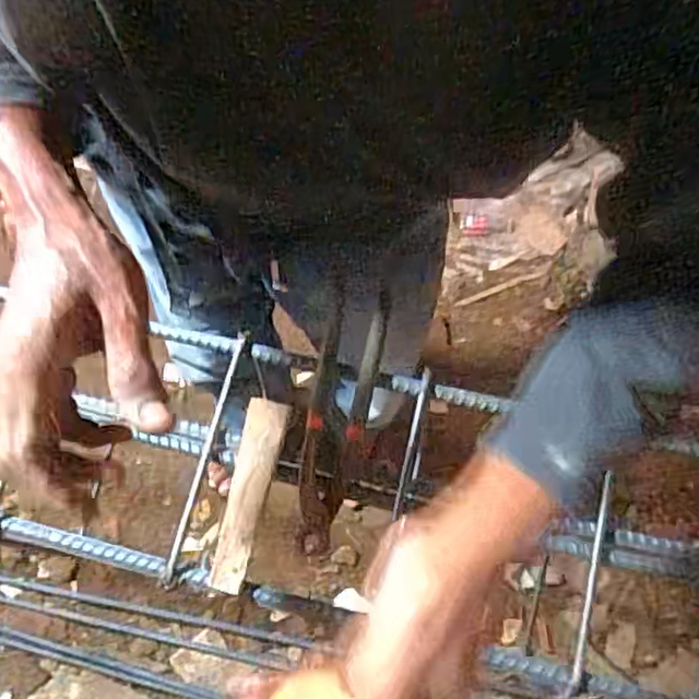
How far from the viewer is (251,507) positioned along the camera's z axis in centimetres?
49.8

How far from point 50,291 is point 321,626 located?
101.7cm

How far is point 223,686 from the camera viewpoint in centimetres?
117.2

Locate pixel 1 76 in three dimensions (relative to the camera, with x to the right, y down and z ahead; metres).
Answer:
(-0.191, -0.148, 0.386)

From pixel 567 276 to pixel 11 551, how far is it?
1234mm

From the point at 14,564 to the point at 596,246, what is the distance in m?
1.31

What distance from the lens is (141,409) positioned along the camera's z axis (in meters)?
0.34

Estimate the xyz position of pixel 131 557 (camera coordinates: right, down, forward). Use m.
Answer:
(-0.166, 0.159, 0.503)

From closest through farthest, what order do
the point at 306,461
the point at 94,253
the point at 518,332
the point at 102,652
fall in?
the point at 94,253 → the point at 306,461 → the point at 102,652 → the point at 518,332

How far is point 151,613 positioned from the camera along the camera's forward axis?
1.22 meters

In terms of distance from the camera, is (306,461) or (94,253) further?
(306,461)

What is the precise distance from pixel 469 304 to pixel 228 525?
3.449ft

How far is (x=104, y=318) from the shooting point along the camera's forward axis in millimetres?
347

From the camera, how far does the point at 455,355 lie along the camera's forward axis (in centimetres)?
142.6

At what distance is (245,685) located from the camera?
1.17 metres

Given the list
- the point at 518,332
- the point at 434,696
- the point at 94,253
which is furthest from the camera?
the point at 518,332

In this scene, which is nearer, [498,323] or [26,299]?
[26,299]

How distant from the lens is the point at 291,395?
560mm

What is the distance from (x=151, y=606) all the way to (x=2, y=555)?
300mm

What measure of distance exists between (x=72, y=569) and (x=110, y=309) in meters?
1.08

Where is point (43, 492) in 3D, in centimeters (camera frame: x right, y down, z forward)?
(-14.8, 6.9, 32.1)

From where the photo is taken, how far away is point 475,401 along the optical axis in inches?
20.99

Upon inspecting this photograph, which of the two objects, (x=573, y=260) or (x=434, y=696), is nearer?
(x=434, y=696)
